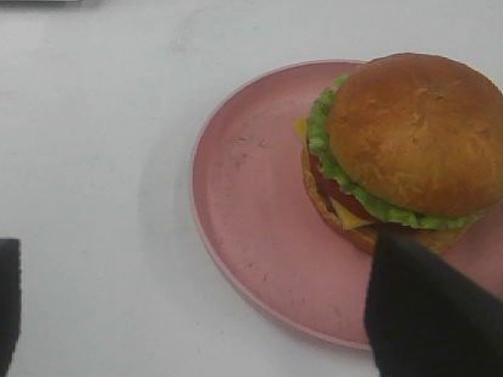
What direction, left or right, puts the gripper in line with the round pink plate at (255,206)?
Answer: right
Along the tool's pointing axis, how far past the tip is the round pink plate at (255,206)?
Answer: 24.4 cm
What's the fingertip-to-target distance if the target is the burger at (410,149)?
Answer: 22.1 cm
